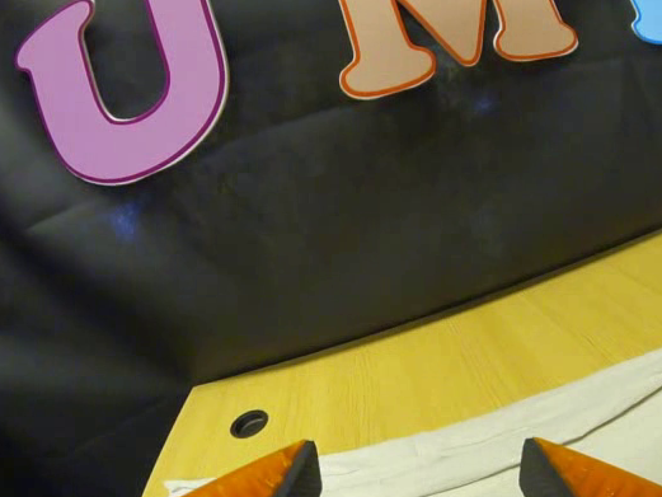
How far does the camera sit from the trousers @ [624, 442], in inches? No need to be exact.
8 inches.
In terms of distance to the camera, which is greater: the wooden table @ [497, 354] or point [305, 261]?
My answer is point [305, 261].
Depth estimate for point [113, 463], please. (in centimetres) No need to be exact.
Estimated at 54 centimetres.
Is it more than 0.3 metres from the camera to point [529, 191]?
yep
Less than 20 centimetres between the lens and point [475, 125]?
nope
